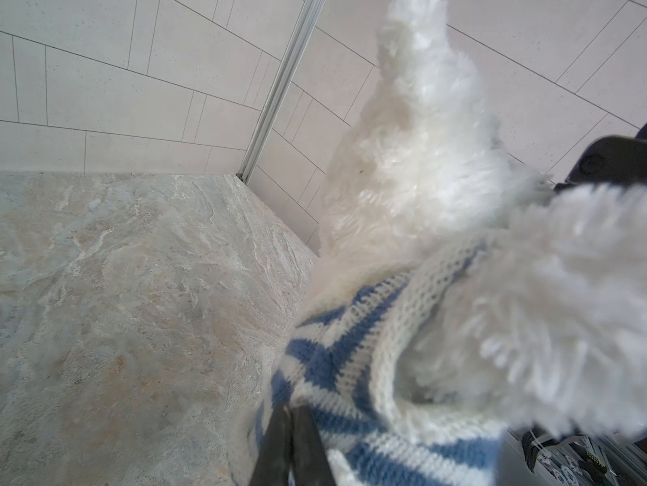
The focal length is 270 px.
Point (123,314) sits 353 mm from the camera.
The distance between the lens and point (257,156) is 890 mm.
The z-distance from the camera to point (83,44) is 420 mm.
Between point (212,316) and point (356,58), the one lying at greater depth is point (356,58).
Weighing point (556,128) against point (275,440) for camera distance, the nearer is point (275,440).
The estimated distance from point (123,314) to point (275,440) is 398 mm.
